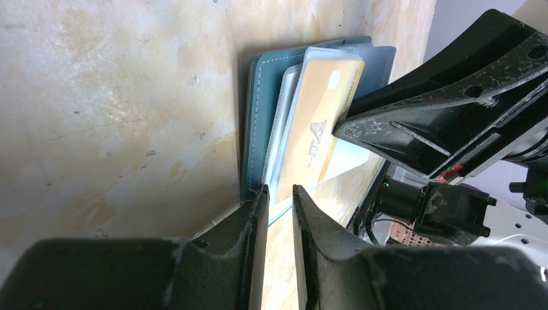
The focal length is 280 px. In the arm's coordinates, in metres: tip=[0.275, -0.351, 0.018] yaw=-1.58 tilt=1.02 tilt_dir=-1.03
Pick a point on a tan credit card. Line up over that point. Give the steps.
Tan credit card: pixel (329, 77)
Spot straight below the gripper: (268, 187)
Gap right in the picture: about 0.037 m
Gap up in the picture: about 0.055 m
Picture right, in the arm's axes = (cos(yaw), sin(yaw)) = (cos(-1.58), sin(-1.58)) = (-0.009, -1.000)
Picture up, in the arm's axes = (-sin(yaw), cos(yaw)) = (1.000, -0.009)
Move = gap right * picture right + gap up * picture up = 0.037 * (-0.009, -1.000) + 0.055 * (1.000, -0.009) = (0.055, -0.037) m
New position = tip + move = (0.275, -0.351) + (0.055, -0.037) = (0.330, -0.388) m
Distance to move = sqrt(0.055^2 + (-0.037)^2) = 0.066 m
Lined up before the move (within 0.02 m)? 0.066 >= 0.02, so no
